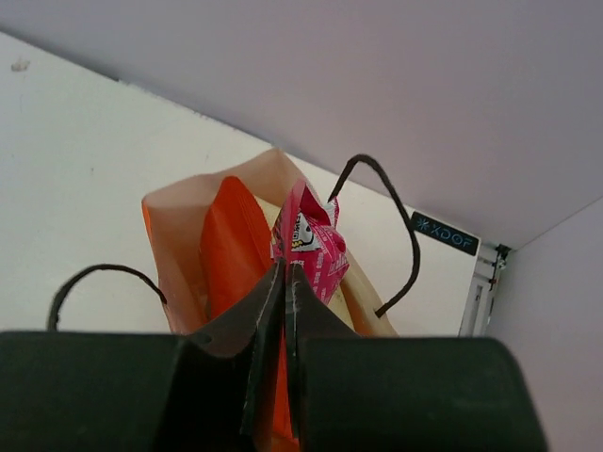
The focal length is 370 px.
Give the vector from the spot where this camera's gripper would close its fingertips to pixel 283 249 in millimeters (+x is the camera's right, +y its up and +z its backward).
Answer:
(-1, 9, -4)

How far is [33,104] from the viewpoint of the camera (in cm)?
60.7

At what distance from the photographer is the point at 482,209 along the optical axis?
0.534 m

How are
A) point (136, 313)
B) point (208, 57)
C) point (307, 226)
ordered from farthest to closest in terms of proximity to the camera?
point (208, 57) → point (136, 313) → point (307, 226)

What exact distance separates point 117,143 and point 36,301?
0.265 meters

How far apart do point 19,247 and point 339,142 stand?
475 millimetres

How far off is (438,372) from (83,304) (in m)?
0.544

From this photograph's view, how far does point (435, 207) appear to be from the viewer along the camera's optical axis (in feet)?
1.885

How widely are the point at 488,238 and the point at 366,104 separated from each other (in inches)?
11.69

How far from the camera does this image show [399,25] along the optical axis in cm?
37.1

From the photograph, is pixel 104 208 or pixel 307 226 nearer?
pixel 307 226

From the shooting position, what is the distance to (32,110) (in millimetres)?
602

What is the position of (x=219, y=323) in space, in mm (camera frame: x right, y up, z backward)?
(-19, -21, -85)

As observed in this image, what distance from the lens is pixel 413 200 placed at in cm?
58.5

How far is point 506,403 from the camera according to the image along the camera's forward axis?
0.030 metres

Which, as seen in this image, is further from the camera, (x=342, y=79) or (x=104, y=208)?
(x=104, y=208)

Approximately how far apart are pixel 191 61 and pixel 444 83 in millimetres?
361

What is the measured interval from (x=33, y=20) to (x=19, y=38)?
0.261ft

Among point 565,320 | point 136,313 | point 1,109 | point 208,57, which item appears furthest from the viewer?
point 1,109

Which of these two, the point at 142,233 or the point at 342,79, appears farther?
the point at 142,233

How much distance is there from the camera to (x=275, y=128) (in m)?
0.591

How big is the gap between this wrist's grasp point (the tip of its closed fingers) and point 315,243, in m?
0.019

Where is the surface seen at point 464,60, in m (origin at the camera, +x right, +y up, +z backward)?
(0.166, 0.174, -0.371)

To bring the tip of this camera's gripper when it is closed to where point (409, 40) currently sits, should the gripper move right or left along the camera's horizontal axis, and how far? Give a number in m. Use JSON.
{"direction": "right", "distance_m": 0.118}

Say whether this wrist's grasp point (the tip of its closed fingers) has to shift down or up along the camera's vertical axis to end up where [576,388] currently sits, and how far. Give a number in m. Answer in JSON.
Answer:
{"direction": "down", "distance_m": 0.135}

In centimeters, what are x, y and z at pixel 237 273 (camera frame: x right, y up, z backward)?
(-4.0, -2.6, -22.9)

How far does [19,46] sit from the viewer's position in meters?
0.658
